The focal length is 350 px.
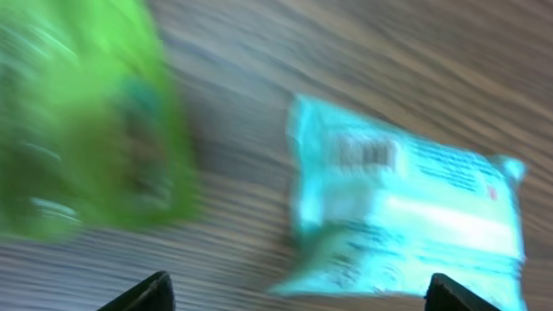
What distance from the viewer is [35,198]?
4.42 inches

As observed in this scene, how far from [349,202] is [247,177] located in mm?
45

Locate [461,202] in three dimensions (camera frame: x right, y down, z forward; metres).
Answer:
(0.081, 0.021, 0.148)

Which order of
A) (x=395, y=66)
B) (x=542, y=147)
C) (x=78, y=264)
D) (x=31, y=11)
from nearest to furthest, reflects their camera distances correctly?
(x=31, y=11)
(x=78, y=264)
(x=395, y=66)
(x=542, y=147)

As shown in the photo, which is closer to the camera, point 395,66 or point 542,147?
point 395,66

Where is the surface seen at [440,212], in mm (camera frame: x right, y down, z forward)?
(70, 24, 145)

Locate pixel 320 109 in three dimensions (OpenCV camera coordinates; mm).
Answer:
(20, -21, 160)

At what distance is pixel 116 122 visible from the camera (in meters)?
0.119

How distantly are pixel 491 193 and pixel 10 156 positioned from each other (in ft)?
0.604

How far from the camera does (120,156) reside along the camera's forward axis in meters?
0.119

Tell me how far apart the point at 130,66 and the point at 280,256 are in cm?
10.1

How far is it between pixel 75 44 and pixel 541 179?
237 mm

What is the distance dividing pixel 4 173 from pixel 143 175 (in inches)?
1.45

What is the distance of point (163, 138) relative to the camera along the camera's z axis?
12.2 cm

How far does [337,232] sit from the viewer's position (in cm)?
14.4

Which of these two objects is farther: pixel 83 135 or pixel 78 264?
pixel 78 264

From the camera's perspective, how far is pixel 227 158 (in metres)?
0.153

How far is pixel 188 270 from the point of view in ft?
0.504

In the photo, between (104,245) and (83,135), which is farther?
(104,245)

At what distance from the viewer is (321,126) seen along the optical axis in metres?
0.161

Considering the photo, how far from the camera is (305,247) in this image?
0.163m

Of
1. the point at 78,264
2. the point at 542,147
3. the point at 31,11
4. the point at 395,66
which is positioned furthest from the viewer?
the point at 542,147

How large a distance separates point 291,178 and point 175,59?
70 mm
